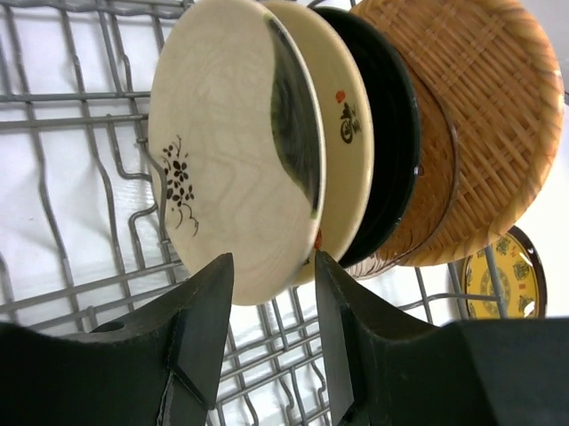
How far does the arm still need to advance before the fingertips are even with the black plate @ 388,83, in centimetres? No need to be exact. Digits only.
6
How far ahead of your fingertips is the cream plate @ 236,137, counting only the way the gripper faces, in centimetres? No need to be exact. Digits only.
6
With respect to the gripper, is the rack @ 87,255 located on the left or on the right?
left
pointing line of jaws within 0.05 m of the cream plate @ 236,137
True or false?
True.
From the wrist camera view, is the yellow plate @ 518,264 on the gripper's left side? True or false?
False.
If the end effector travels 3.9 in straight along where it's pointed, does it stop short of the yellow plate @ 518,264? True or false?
True.
